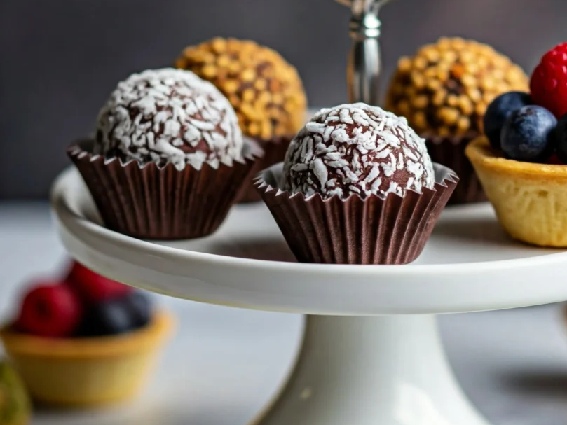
What depth would a depth sensor at the camera report for the brown fluted paper cup near x=357, y=222 (cm)? Roughly is fine. Don't use digits.
thirty-nine centimetres
What's the depth to the chocolate truffle in paper cup near x=357, y=189 (cm)? Roughly is fine. Don't use digits.
thirty-nine centimetres
Guess how far the spot at x=223, y=382 is from the lens. Give it in cm. Roughly is fine. Don't use digits.
fifty-four centimetres
From where this photo was taken, how far away is the tiered serving stand near x=373, y=320 (cm)? Roughly is fine. Don't use digits.
forty-five centimetres
depth from camera for the spot at x=530, y=156
Give it in cm. Roughly is fine. Don't use digits.
forty-one centimetres
Please report the distance between the lens and the spot at x=193, y=375. Give it in cm. Roughly is fine. Don't use digits.
fifty-five centimetres
